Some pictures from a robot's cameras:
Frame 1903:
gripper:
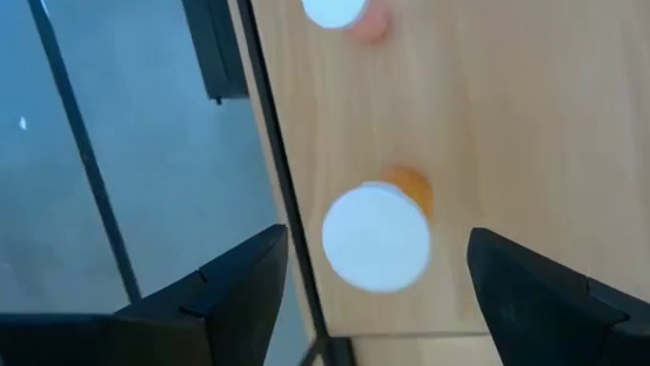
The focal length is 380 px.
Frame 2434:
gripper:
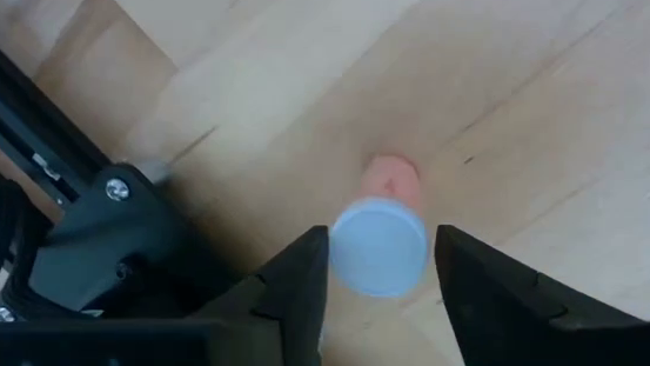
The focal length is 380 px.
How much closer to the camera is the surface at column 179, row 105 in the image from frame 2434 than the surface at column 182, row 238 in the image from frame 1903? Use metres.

1.240 m

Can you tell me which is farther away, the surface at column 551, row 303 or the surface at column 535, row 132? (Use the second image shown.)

the surface at column 535, row 132

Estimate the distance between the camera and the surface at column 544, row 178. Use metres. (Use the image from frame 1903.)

0.185 m

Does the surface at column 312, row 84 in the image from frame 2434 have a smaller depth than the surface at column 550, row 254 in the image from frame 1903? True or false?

true

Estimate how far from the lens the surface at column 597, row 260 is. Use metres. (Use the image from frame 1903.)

0.184 m

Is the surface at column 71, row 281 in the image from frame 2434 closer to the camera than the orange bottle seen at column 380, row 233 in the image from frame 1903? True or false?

false

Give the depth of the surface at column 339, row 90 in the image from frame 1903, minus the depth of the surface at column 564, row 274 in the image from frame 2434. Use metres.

0.056 m

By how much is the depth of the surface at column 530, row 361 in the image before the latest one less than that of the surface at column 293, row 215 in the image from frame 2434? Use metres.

0.098 m

